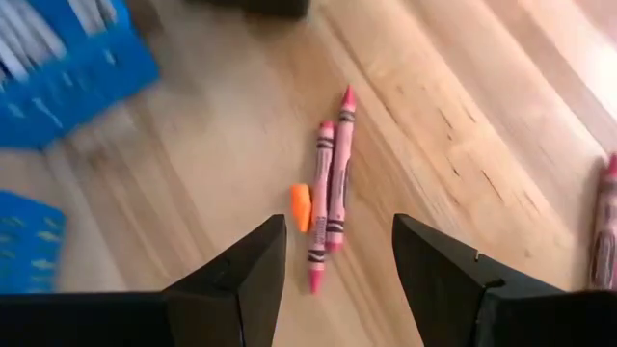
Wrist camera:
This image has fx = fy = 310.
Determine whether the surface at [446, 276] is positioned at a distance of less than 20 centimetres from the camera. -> Yes.
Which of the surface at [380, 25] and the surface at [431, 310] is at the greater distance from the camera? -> The surface at [380, 25].
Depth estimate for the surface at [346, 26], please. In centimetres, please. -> Around 19.3 centimetres.
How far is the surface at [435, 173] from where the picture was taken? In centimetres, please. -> Around 17.5 centimetres.
